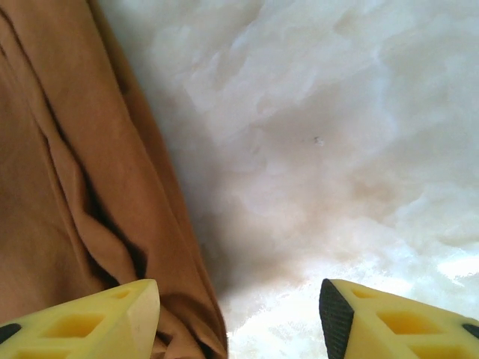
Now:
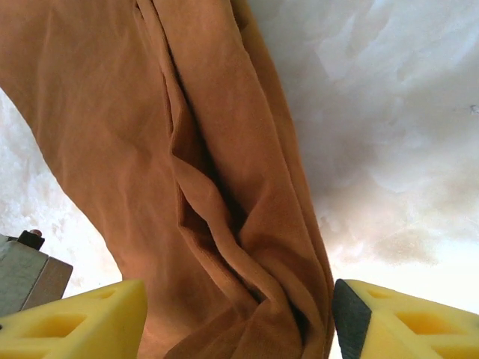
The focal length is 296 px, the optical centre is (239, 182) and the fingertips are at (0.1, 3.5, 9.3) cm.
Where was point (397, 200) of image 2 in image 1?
[265, 223]
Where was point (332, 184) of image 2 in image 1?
[208, 211]
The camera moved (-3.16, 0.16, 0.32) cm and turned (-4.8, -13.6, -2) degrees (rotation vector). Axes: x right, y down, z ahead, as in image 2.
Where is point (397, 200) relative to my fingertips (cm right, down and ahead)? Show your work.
Match in image 1: (265, 223)
Lens distortion: small
Corrected for the turn = (265, 223) rotated by (4.8, 13.6, 2) degrees = (337, 201)
Shift in x = 337 - 397 = -60 px
Pixels from centre = 337 - 239 = 98 px
Depth = (focal length * move right - pixels from centre * move ahead) / shift = (296 * (-3.16) - 98 * 0.32) / (-60) = (-935.36 - 31.36) / (-60) = -966.72 / (-60) = 16.1 cm
Right of the camera = (x - centre x) * depth / focal length = (397 - 239) * 16.1 / 296 = 8.6 cm
Down from the camera = (y - centre y) * depth / focal length = (200 - 182) * 16.1 / 296 = 1.0 cm
From the fingertips = (right, down, depth) - fingertips = (8.6, 1.0, 16.1) - (0.1, 3.5, 9.3) = (8.5, -2.5, 6.8) cm
Between the fingers? no
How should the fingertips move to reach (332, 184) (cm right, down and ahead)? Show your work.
Match in image 1: (208, 211)
Lens distortion: small
Corrected for the turn = (208, 211) rotated by (4.8, 13.6, 2) degrees = (278, 186)
Shift in x = 278 - 332 = -54 px
Pixels from centre = 278 - 239 = 39 px
Depth = (focal length * move right - pixels from centre * move ahead) / shift = (296 * (-3.16) - 39 * 0.32) / (-54) = (-935.36 - 12.48) / (-54) = -947.84 / (-54) = 17.6 cm
Right of the camera = (x - centre x) * depth / focal length = (332 - 239) * 17.6 / 296 = 5.5 cm
Down from the camera = (y - centre y) * depth / focal length = (184 - 182) * 17.6 / 296 = 0.1 cm
From the fingertips = (right, down, depth) - fingertips = (5.5, 0.1, 17.6) - (0.1, 3.5, 9.3) = (5.4, -3.4, 8.3) cm
Between the fingers? no
